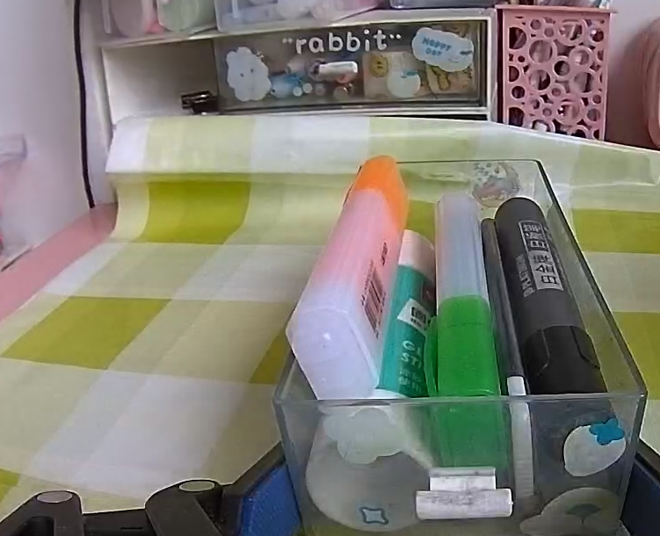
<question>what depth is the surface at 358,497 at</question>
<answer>approx. 4.9 inches</answer>
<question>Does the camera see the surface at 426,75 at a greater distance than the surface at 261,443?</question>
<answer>yes</answer>
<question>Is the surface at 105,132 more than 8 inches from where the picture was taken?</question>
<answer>yes</answer>
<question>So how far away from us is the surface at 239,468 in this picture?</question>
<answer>approx. 6.7 inches</answer>
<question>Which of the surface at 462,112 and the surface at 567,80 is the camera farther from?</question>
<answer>the surface at 567,80</answer>
